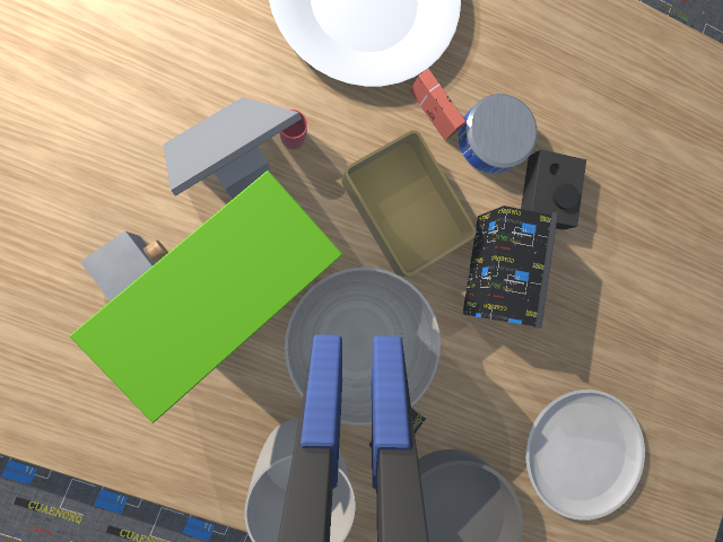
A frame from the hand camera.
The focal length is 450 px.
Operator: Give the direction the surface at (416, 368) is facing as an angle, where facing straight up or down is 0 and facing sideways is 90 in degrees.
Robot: 62°
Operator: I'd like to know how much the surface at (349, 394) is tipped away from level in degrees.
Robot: 51°
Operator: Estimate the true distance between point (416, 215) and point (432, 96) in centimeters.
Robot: 13.0 cm
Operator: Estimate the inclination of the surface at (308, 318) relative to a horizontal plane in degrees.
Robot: 53°
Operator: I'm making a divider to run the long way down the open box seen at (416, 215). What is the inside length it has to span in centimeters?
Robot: 12.9 cm
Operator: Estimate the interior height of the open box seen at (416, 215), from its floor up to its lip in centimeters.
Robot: 3.5 cm
